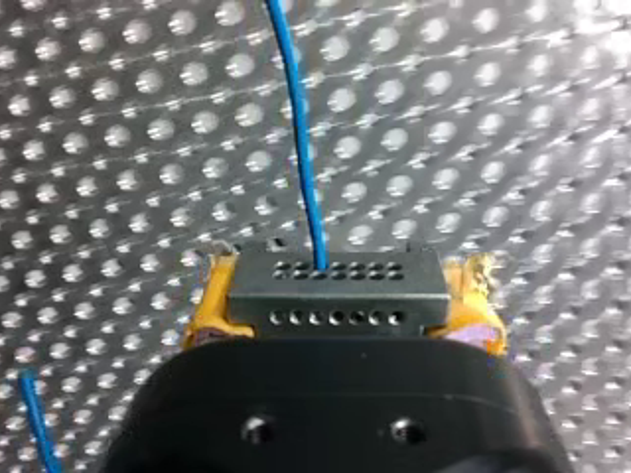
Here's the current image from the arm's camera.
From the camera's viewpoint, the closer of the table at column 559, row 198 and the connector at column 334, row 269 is the connector.
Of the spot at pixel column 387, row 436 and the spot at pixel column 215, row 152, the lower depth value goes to the spot at pixel column 387, row 436.
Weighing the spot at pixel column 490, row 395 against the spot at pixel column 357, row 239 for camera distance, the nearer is the spot at pixel column 490, row 395.
